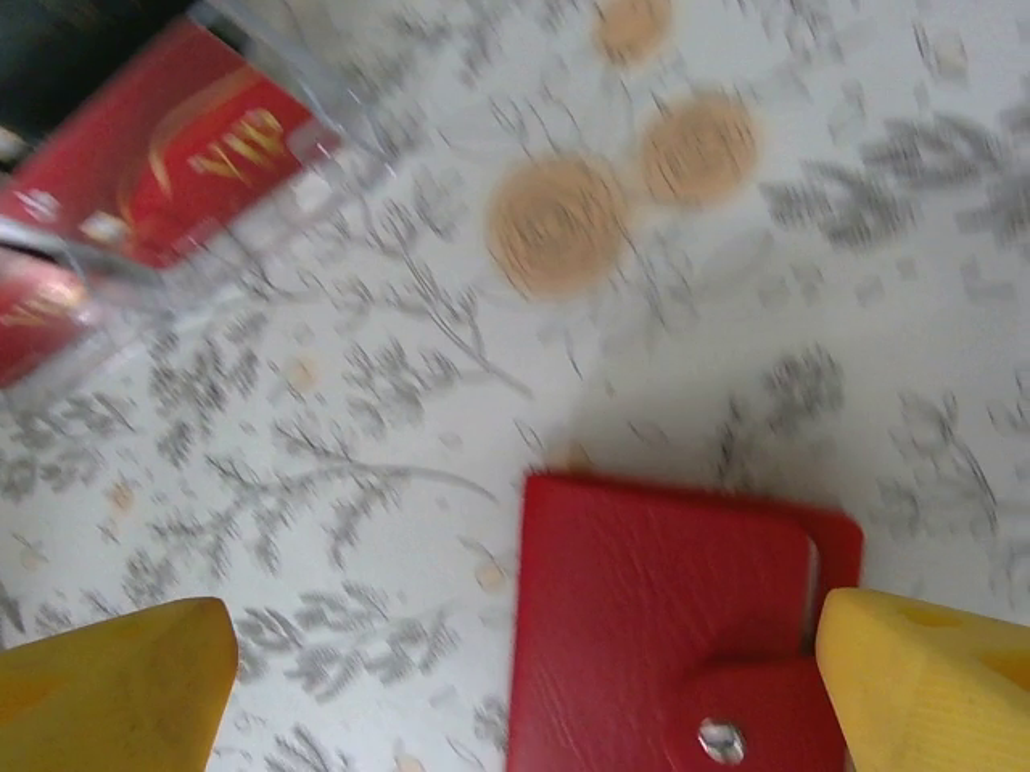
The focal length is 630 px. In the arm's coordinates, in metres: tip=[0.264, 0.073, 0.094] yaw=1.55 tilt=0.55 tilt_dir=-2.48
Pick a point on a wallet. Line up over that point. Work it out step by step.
Wallet: pixel (670, 603)
Going straight down, the gripper lands at: (621, 523)
Error right in the picture: about 0.011 m
Error up in the picture: about -0.019 m
Picture right, in the arm's axes = (cos(yaw), sin(yaw)) = (cos(1.55), sin(1.55)) = (0.021, 1.000)
Picture up, in the arm's axes = (-sin(yaw), cos(yaw)) = (-1.000, 0.021)
Move = error right * picture right + error up * picture up = 0.011 * (0.021, 1.000) + (-0.019) * (-1.000, 0.021) = (0.019, 0.011) m
New position = tip + move = (0.264, 0.073) + (0.019, 0.011) = (0.283, 0.084) m
Distance to move = sqrt(0.019^2 + 0.011^2) = 0.022 m
Lined up before moving (within 0.02 m)? 0.022 >= 0.02, so no
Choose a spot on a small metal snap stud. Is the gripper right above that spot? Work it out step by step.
Small metal snap stud: pixel (720, 739)
Going straight down, the gripper lands at: (621, 523)
Error right in the picture: about 0.023 m
Error up in the picture: about -0.049 m
Picture right, in the arm's axes = (cos(yaw), sin(yaw)) = (cos(1.55), sin(1.55)) = (0.021, 1.000)
Picture up, in the arm's axes = (-sin(yaw), cos(yaw)) = (-1.000, 0.021)
Move = error right * picture right + error up * picture up = 0.023 * (0.021, 1.000) + (-0.049) * (-1.000, 0.021) = (0.049, 0.022) m
New position = tip + move = (0.264, 0.073) + (0.049, 0.022) = (0.313, 0.095) m
Distance to move = sqrt(0.049^2 + 0.022^2) = 0.054 m
Lined up (within 0.02 m)? 0.054 >= 0.02, so no
